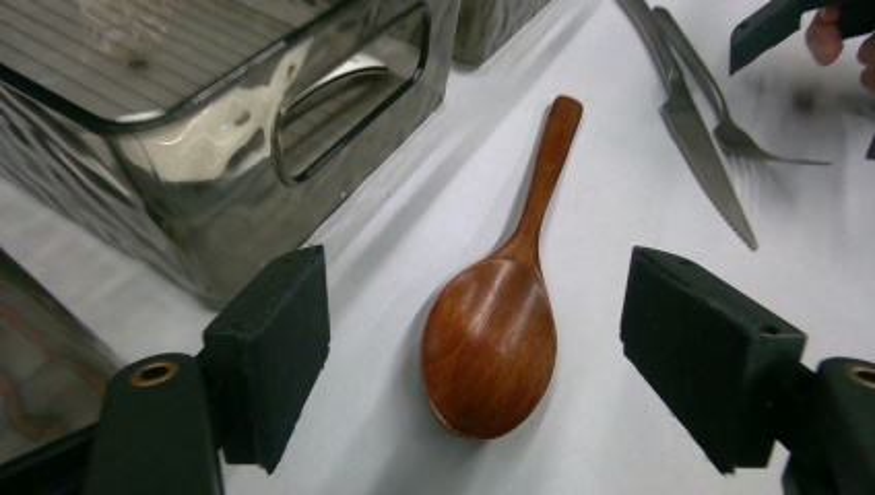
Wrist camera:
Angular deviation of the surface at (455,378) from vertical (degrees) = 83
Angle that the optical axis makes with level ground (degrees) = 54
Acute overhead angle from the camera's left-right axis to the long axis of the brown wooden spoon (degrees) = 67
